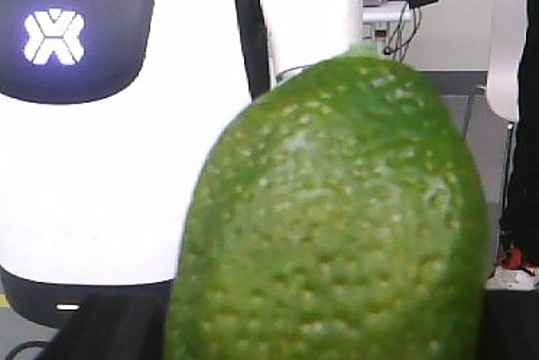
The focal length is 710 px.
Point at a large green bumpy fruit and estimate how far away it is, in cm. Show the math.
Location: (324, 313)
Endpoints: (178, 275), (481, 313)
Apparent size = sqrt((481 - 178)^2 + (313 - 275)^2) = 305 px
Actual size: about 4.5 cm
Depth = focal length * actual size / apparent size = 710 * 4.5 / 305 = 10.5 cm
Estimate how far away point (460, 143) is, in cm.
11.6
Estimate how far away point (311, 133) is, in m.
0.106
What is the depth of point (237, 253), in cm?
10.1
